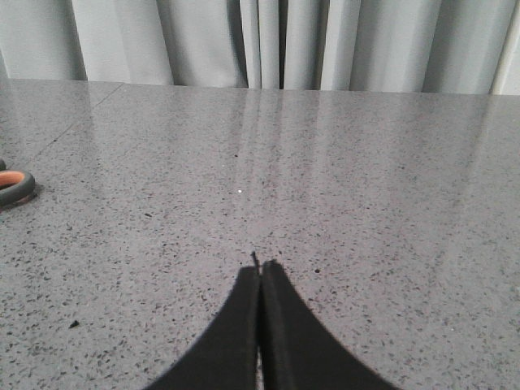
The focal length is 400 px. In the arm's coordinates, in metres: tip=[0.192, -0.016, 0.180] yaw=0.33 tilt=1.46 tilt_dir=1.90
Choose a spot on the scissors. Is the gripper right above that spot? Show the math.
Scissors: at (15, 185)
Going straight down, the gripper lands: below the picture
Offset right in the picture: about -0.175 m
Offset up in the picture: about 0.170 m
Picture right, in the arm's axes = (cos(yaw), sin(yaw)) = (cos(0.33), sin(0.33)) = (0.946, 0.324)
Picture up, in the arm's axes = (-sin(yaw), cos(yaw)) = (-0.324, 0.946)
Move = offset right * picture right + offset up * picture up = -0.175 * (0.946, 0.324) + 0.170 * (-0.324, 0.946) = (-0.221, 0.104) m
Target = tip + move = (0.192, -0.016) + (-0.221, 0.104) = (-0.029, 0.088) m
Distance to move = sqrt((-0.221)^2 + 0.104^2) = 0.244 m
Lined up (within 0.02 m)? 0.244 >= 0.02, so no
